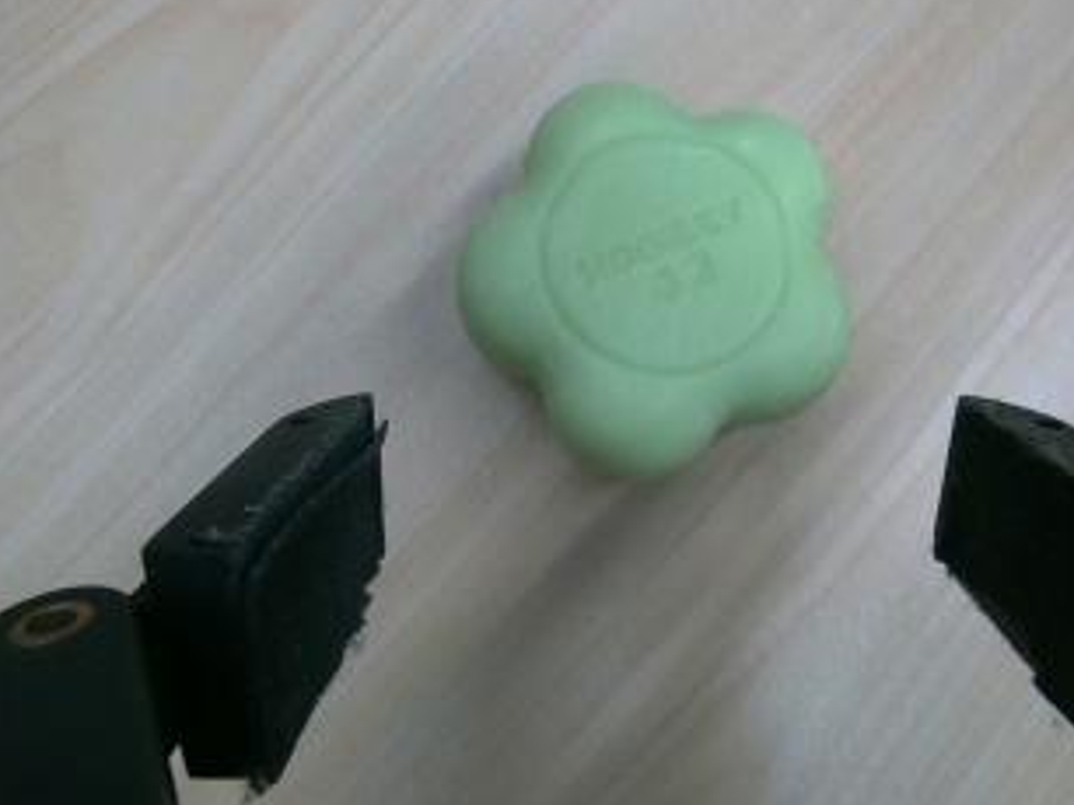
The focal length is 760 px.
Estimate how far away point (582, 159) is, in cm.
12.0
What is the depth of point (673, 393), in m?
0.115
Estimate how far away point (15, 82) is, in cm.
15.7
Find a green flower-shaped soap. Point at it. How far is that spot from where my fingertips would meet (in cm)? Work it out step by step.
Where the fingertips would meet: at (659, 442), depth ≈ 11.4 cm
Green flower-shaped soap: at (652, 299), depth ≈ 11.6 cm
Ahead = object depth − fingertip depth = 11.6 − 11.4 = 0.2 cm
Right of the fingertips ≈ -0.1 cm
Down from the fingertips ≈ -2.2 cm
Straight-line distance = √(ahead² + right² + down²) = √(0.2² + (-0.1)² + (-2.2)²) = 2.2 cm
